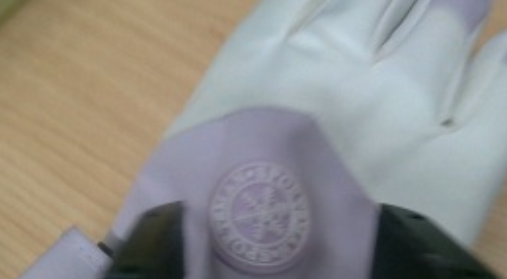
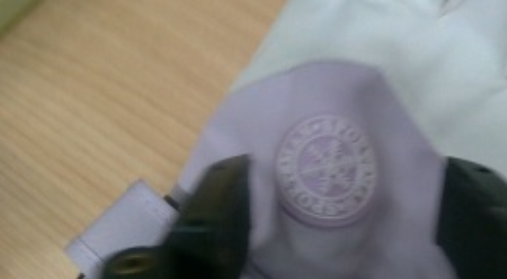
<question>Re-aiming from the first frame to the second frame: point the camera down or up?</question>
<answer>down</answer>
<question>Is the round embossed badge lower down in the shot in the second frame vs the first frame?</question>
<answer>no</answer>
